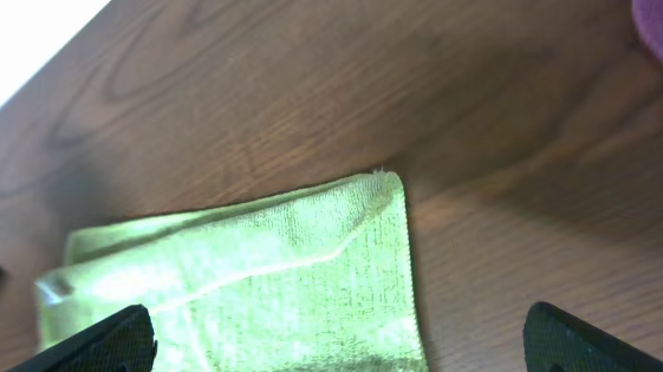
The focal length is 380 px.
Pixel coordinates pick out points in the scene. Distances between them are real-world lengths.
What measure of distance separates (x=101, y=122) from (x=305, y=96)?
219 millimetres

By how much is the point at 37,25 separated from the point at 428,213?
45.4 cm

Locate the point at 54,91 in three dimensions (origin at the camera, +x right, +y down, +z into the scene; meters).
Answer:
(-0.291, -0.100, 0.404)

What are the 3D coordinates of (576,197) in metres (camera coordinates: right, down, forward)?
(0.114, 0.006, 0.177)

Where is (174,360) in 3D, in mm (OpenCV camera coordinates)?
(-108, 121, 261)

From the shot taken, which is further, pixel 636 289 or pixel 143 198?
pixel 143 198

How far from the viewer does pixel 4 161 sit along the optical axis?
0.421m

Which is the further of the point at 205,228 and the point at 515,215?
the point at 205,228

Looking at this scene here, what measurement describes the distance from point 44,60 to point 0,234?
19.8cm

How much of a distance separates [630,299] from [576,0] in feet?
0.483

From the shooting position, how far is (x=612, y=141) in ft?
0.574

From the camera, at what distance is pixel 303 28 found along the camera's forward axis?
0.270m

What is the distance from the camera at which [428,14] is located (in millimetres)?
230

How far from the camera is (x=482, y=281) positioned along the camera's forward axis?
18.7cm

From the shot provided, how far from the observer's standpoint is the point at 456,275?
7.60 inches

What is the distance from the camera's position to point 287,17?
27.9 centimetres

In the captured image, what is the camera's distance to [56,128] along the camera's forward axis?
0.388m

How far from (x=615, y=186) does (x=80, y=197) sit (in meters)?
0.396

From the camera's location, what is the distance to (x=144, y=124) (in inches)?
12.84

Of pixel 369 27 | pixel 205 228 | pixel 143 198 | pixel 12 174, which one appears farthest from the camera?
pixel 12 174

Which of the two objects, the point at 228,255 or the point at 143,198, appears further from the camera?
the point at 143,198

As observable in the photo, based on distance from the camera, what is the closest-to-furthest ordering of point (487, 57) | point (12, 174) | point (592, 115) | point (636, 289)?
point (636, 289) → point (592, 115) → point (487, 57) → point (12, 174)

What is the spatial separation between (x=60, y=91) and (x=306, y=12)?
0.292 m
